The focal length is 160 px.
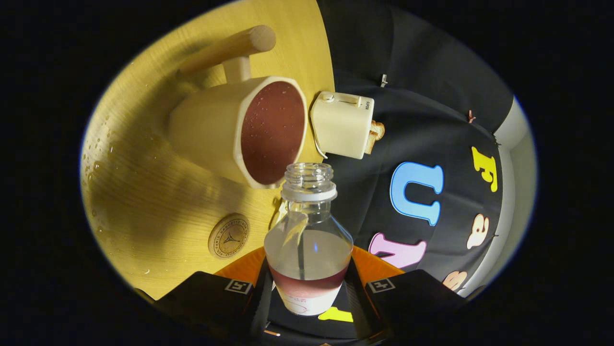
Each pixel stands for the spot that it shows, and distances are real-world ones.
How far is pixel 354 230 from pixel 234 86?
656 millimetres

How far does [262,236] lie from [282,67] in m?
0.400

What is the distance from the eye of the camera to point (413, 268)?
0.489m

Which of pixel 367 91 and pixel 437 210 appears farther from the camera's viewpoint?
pixel 367 91

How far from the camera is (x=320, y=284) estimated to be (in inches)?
3.37

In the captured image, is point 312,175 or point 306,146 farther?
point 306,146

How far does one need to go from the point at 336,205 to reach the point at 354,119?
0.424 metres

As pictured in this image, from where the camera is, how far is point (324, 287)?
0.289 feet

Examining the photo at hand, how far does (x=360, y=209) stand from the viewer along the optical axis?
0.627 meters

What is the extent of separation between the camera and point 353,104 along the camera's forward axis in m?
0.342

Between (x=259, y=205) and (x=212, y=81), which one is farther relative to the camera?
(x=259, y=205)

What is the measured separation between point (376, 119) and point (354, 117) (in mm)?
539

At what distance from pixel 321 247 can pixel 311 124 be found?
407 mm

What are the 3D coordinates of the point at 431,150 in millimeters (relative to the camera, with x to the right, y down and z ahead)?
(648, -179, 651)

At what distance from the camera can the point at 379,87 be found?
79.3 centimetres

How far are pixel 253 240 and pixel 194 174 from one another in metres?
0.208

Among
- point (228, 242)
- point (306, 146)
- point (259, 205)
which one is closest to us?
point (228, 242)

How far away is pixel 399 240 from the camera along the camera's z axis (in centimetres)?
55.1

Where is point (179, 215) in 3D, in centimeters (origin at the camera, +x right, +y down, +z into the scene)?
(-14.2, 4.5, 12.0)

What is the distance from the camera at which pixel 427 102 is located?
0.715 metres

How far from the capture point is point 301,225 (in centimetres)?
9.2

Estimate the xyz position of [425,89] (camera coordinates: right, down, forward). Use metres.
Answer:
(0.743, -0.668, 0.644)

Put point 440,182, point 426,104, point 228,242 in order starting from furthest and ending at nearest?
point 426,104 > point 440,182 > point 228,242
